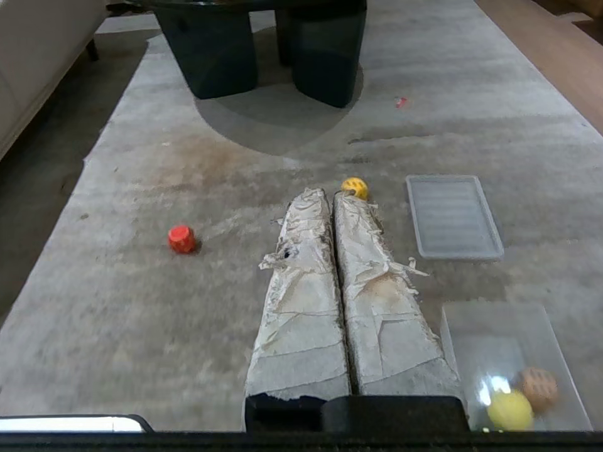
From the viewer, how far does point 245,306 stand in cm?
86.2

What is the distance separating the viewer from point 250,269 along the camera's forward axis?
92.6 centimetres

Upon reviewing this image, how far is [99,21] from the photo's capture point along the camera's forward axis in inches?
63.89

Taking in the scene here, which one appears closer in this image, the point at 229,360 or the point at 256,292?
the point at 229,360

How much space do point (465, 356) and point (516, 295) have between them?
189 millimetres

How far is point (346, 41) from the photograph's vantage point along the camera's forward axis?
1170 mm

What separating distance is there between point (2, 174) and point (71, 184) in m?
0.249

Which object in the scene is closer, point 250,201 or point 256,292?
point 256,292

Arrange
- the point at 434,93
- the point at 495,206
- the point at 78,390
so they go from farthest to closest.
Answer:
the point at 434,93 → the point at 495,206 → the point at 78,390

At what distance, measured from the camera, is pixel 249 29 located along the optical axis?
1303mm

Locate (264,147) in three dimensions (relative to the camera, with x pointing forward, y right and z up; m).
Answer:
(1.244, -0.113, 0.239)

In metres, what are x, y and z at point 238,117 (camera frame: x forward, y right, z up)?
(1.366, -0.213, 0.364)

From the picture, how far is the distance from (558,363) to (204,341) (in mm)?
640

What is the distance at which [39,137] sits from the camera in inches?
53.65

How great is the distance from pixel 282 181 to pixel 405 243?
1.244ft

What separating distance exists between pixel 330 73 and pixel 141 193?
0.685 meters

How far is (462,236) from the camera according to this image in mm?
955

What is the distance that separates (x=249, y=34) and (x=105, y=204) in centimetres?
70.4

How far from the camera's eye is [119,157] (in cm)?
125.6

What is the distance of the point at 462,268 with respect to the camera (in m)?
0.895

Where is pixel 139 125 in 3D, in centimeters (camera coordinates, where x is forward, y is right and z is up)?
(137.6, -55.4, 34.2)

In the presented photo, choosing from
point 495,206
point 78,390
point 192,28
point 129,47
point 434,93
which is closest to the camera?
point 78,390

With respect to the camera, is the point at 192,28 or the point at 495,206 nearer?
the point at 495,206
